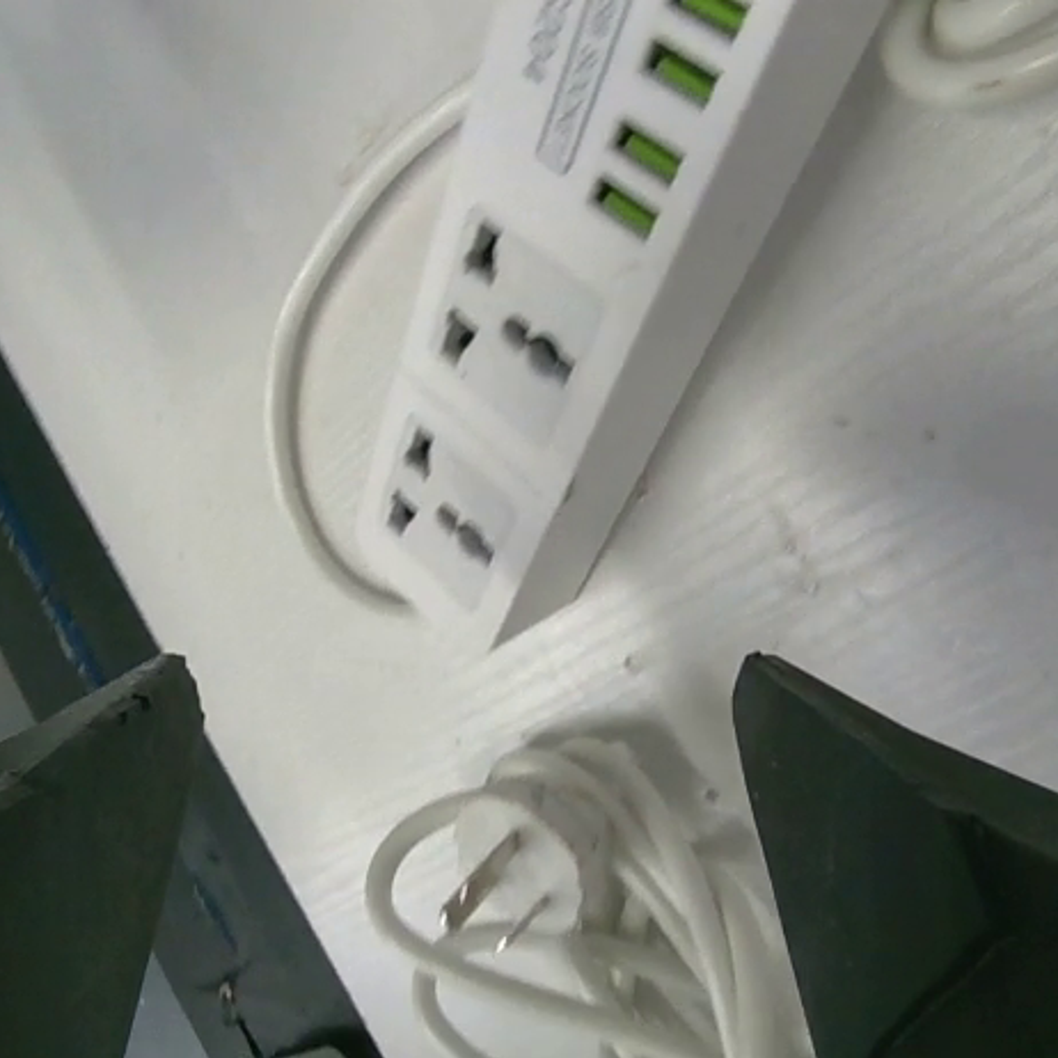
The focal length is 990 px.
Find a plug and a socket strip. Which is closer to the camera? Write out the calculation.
Plug: at (534, 834), depth ~ 20.5 cm
Socket strip: at (649, 101), depth ~ 14.8 cm
Depths: 14.8 < 20.5
Closer to the camera: socket strip
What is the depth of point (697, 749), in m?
0.233
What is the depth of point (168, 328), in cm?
31.9
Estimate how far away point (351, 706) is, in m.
0.309
